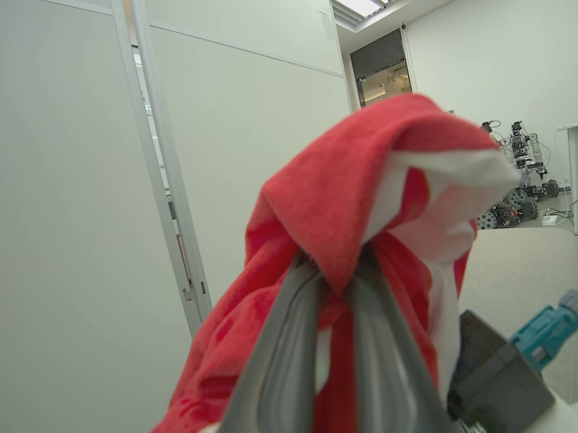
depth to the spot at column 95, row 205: 0.73 metres
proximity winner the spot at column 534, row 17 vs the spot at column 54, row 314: The spot at column 54, row 314
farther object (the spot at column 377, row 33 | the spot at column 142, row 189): The spot at column 377, row 33
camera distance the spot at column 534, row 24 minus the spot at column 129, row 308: 1.96 metres
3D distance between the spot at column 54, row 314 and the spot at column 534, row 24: 4.41 metres
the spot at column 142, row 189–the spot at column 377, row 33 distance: 4.26 metres
